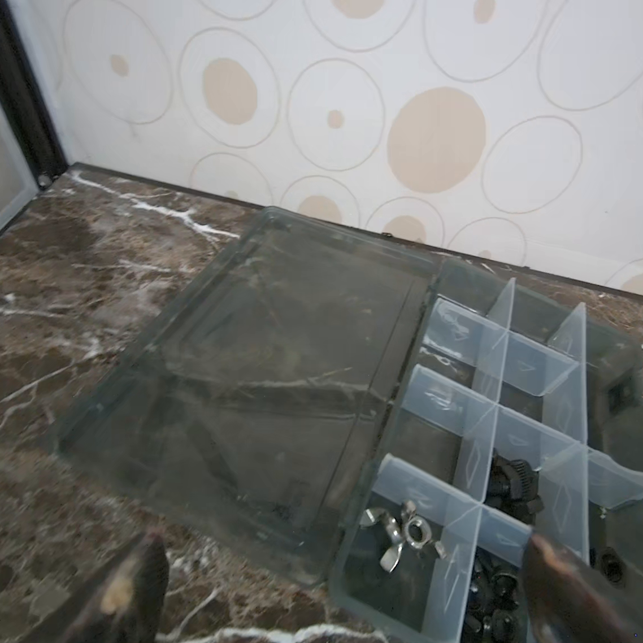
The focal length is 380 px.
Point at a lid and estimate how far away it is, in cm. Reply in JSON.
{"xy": [231, 422], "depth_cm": 29.0}
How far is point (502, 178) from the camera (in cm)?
44.0
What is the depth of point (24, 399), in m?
0.271
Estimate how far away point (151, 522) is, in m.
0.242
